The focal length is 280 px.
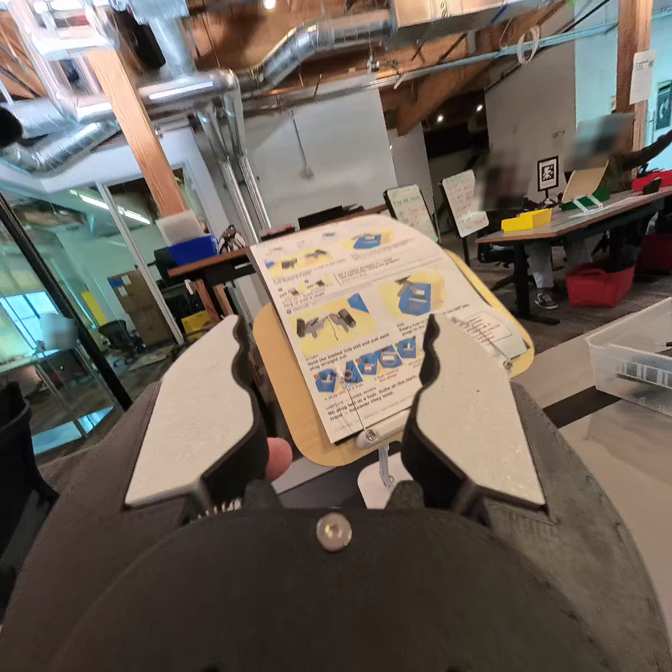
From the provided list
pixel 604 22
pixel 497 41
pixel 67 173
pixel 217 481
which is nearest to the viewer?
pixel 217 481

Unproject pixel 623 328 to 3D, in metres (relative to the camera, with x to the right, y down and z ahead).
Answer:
(0.501, -0.013, 0.492)

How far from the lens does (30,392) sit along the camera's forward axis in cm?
498.6

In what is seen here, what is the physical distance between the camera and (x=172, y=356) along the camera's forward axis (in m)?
4.927

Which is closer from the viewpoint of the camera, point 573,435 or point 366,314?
point 366,314

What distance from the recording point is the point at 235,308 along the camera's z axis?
4051mm

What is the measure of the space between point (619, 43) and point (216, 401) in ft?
16.898

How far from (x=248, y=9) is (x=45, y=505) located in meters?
4.397

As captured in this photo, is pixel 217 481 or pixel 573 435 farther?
pixel 573 435

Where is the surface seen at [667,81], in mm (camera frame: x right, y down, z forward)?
(5290, -4062, 4497)

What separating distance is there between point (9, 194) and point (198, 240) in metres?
3.351

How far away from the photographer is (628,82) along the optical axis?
296.8 cm

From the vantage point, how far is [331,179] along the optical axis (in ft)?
13.928

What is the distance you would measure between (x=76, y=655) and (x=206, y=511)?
2.6cm

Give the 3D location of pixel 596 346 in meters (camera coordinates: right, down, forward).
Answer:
(0.425, 0.017, 0.460)

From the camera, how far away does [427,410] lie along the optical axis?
7.6cm

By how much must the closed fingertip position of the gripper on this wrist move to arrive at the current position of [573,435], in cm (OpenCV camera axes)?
(36.1, 16.2, 28.5)

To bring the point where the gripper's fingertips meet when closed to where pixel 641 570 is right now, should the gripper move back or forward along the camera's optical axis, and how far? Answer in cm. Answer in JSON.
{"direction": "back", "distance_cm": 9.5}

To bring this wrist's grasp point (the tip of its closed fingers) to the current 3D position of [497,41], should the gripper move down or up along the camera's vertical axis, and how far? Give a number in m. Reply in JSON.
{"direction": "up", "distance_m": 4.253}

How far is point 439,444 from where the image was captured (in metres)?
0.067

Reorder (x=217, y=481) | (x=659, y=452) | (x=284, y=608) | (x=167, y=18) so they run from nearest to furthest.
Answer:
(x=284, y=608), (x=217, y=481), (x=659, y=452), (x=167, y=18)

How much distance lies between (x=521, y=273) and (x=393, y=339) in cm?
246.2

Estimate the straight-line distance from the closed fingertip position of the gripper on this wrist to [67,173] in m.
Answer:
4.376

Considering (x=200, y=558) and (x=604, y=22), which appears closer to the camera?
(x=200, y=558)

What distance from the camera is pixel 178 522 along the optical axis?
5.4 cm

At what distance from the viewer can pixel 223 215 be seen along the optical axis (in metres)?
3.501

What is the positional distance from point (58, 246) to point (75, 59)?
3.095 meters
